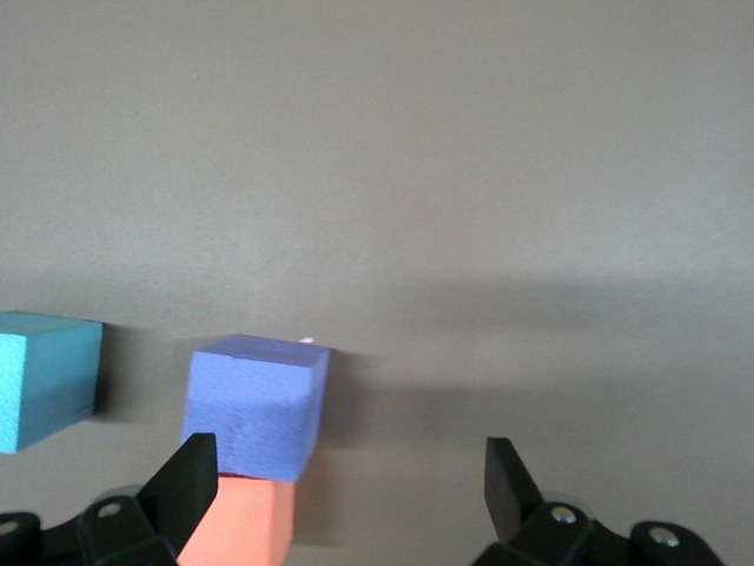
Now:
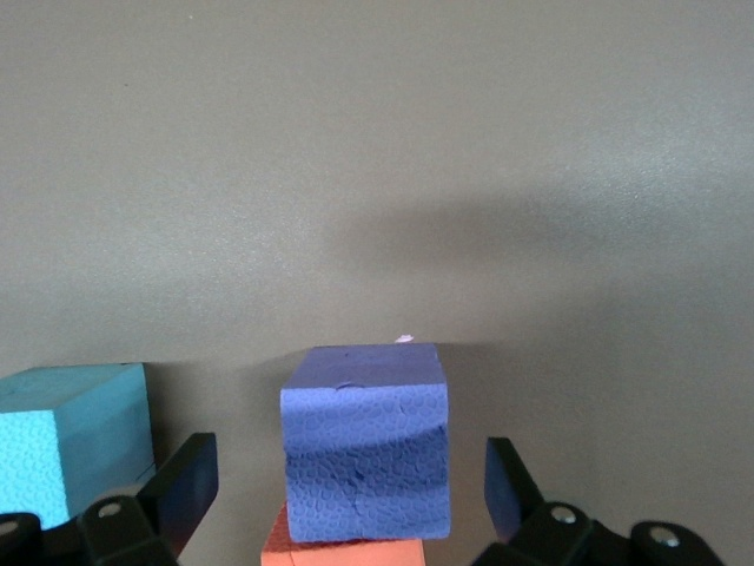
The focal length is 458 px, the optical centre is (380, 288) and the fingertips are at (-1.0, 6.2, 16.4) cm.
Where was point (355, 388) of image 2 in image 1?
[247, 360]
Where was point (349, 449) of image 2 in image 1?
[233, 404]
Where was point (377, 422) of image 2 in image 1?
[256, 387]
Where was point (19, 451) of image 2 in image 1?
out of view
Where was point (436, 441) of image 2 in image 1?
[296, 408]
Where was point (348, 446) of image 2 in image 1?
[233, 401]
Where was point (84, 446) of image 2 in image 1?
[44, 371]
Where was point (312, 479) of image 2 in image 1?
[204, 421]
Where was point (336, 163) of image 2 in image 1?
[282, 199]
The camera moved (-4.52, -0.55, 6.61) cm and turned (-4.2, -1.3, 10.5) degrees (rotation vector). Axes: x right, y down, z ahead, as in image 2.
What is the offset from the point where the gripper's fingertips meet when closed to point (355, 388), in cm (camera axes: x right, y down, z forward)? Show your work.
In image 1: (247, 360)
Lens distortion: small
Without the rotation = (247, 360) rotated by (4.2, 1.3, -10.5) degrees = (271, 347)
Disparity in x = 271 - 355 = -84 px
Pixels from centre = 271 - 380 = -109 px
Depth = (focal length × move right - pixels from centre × move ahead) / disparity = (458 × (-4.52) - (-109) × 6.61) / (-84) = (-2070.16 - (-720.49)) / (-84) = -1349.67 / (-84) = 16.1 cm
Right of the camera = (x - centre x) × depth / focal length = (355 - 380) × 16.1 / 458 = -0.9 cm
Down from the camera = (y - centre y) × depth / focal length = (388 - 288) × 16.1 / 458 = 3.5 cm
From the fingertips = (right, down, depth) - fingertips = (-0.9, 3.5, 16.1) - (-1.0, 6.2, 16.4) = (0.1, -2.7, -0.3) cm
Would closing now pinch that exact spot? no
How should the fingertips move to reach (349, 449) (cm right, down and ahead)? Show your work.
In image 1: (233, 404)
Lens distortion: small
Without the rotation = (233, 404) rotated by (4.2, 1.3, -10.5) degrees = (267, 392)
Disparity in x = 267 - 349 = -82 px
Pixels from centre = 267 - 380 = -113 px
Depth = (focal length × move right - pixels from centre × move ahead) / disparity = (458 × (-4.52) - (-113) × 6.61) / (-82) = (-2070.16 - (-746.93)) / (-82) = -1323.23 / (-82) = 16.1 cm
Right of the camera = (x - centre x) × depth / focal length = (349 - 380) × 16.1 / 458 = -1.1 cm
Down from the camera = (y - centre y) × depth / focal length = (449 - 288) × 16.1 / 458 = 5.7 cm
From the fingertips = (right, down, depth) - fingertips = (-1.1, 5.7, 16.1) - (-1.0, 6.2, 16.4) = (-0.1, -0.5, -0.3) cm
Would closing now pinch that exact spot? yes
